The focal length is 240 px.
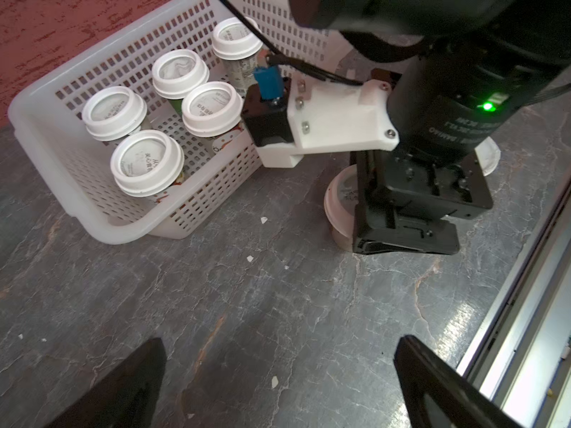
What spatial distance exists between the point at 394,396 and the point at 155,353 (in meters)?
0.22

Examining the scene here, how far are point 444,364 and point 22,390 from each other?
36.9cm

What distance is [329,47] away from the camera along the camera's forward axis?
315 mm

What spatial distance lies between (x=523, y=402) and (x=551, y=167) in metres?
0.26

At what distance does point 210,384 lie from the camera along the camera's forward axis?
0.745 feet

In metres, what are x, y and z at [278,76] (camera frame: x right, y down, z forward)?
(-0.004, -0.079, 0.148)

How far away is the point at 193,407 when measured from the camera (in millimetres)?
220

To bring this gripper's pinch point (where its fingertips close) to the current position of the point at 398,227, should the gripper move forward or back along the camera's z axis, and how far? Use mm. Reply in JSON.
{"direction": "forward", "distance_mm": 53}

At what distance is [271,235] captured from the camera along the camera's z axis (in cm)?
28.9

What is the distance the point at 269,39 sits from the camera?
0.37 meters

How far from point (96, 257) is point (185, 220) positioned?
142 mm

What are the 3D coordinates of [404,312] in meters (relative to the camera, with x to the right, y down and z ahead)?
(0.119, 0.093, 0.244)

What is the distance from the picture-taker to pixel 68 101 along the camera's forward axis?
298mm

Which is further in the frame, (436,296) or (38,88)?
(38,88)

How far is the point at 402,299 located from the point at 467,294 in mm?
65

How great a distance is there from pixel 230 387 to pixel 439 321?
210 millimetres

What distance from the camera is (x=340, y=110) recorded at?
0.493 feet

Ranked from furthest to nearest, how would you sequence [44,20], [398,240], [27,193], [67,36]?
1. [67,36]
2. [44,20]
3. [27,193]
4. [398,240]

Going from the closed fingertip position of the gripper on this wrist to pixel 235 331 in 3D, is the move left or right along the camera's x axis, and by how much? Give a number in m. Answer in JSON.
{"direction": "left", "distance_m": 0.050}

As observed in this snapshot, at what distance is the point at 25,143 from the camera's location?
0.23 meters

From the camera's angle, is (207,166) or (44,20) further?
(44,20)

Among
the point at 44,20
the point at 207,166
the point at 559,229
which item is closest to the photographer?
the point at 207,166

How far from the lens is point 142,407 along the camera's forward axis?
3.20 inches

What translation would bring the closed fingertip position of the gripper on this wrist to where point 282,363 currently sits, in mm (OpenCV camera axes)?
(-2, 84, 136)

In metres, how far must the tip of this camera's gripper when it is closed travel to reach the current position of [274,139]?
0.11

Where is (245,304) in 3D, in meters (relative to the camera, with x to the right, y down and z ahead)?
(-0.043, 0.090, 0.257)

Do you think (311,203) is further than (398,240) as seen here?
Yes
